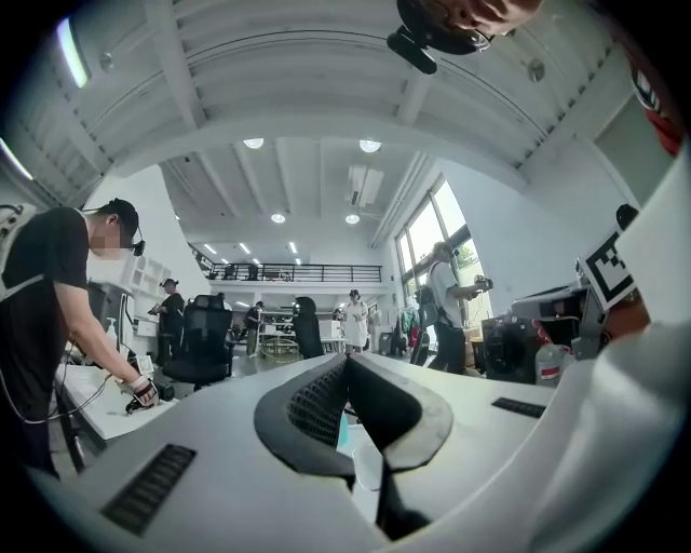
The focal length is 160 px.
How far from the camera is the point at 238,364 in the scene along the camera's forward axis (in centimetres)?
332.5

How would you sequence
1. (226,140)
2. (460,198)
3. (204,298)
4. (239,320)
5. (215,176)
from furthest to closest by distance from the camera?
(239,320) > (215,176) > (460,198) > (204,298) > (226,140)

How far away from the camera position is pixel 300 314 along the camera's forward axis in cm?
144.1

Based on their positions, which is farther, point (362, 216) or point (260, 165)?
point (362, 216)

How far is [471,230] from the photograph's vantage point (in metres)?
2.737

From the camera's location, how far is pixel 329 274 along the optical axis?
24.112ft

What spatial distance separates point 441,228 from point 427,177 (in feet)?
5.375

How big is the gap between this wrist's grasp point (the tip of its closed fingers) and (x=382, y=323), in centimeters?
747.6

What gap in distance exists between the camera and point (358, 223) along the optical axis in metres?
7.645

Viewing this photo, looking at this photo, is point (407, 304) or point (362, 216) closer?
point (407, 304)

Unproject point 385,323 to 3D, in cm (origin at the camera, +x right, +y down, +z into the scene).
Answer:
(176.2, 218.0, 695.7)

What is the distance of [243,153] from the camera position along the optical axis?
4.507 meters

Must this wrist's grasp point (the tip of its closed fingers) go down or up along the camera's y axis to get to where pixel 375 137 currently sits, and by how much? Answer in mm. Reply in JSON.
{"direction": "up", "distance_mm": 1312}

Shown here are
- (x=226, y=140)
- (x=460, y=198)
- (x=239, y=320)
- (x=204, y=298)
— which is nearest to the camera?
(x=226, y=140)

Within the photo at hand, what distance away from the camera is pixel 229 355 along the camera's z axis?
1.266 metres

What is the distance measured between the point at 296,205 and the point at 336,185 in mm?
2248

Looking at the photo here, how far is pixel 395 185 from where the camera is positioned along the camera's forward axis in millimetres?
5693

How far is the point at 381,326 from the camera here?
266.66 inches

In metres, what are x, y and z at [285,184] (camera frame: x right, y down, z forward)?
(-2.426, -3.622, 5.872)

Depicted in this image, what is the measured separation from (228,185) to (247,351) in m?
6.611

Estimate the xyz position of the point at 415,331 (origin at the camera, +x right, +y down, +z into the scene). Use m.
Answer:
(2.113, 1.743, 4.649)

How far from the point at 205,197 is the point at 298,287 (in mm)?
5853

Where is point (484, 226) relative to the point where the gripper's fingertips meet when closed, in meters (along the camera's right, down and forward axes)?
(2.528, -0.936, 2.309)

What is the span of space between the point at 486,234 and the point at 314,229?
6741mm

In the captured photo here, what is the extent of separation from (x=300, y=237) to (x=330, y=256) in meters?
1.695

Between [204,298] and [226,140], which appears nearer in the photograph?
[226,140]

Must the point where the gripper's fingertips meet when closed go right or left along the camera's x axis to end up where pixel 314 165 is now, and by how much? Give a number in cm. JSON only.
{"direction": "left", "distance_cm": 116.5}
